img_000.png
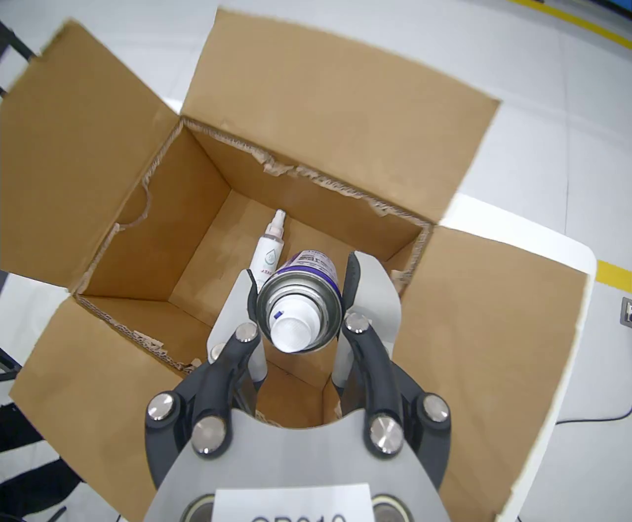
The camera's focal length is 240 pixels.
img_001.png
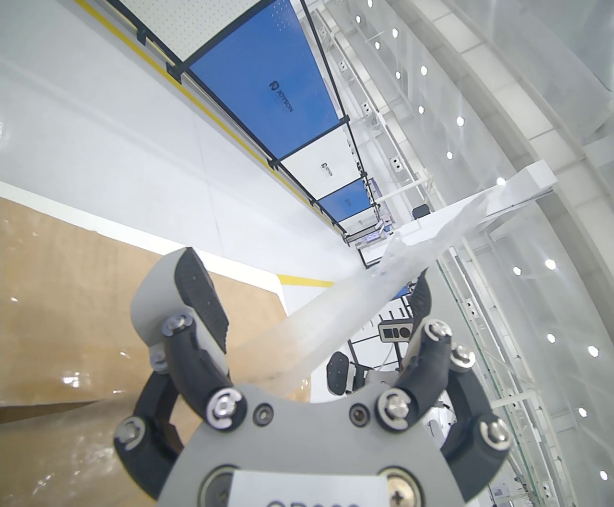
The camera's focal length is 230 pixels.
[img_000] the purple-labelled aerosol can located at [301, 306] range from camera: 9.8 centimetres
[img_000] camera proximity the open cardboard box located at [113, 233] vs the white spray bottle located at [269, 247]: the open cardboard box
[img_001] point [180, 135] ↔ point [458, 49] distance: 630.4 centimetres
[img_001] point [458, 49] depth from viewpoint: 461.5 centimetres
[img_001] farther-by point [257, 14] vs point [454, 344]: 149.6 centimetres
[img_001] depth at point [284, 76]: 202.7 centimetres
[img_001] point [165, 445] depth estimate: 6.5 centimetres
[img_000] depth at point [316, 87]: 23.9 centimetres
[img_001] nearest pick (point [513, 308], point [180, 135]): point [180, 135]
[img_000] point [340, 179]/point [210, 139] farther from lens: point [210, 139]
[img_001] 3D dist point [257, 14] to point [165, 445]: 239.9 centimetres
